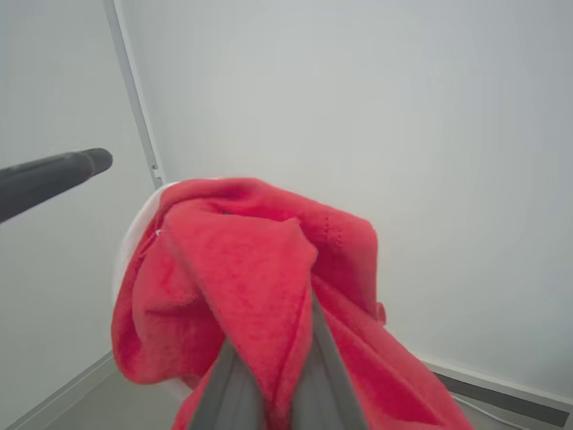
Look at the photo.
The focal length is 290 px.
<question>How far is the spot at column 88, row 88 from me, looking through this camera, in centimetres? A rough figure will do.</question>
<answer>Estimated at 63 centimetres.</answer>
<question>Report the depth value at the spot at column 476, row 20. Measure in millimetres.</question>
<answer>Maybe 385 millimetres.</answer>
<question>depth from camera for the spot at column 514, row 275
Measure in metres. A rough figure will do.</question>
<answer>It's roughly 0.48 metres from the lens.</answer>
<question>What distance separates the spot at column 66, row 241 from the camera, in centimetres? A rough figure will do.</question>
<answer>Estimated at 63 centimetres.</answer>
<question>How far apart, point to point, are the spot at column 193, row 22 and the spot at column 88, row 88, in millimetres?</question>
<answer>Estimated: 279 millimetres.</answer>
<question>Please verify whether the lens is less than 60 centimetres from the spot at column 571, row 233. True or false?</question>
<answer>True.</answer>
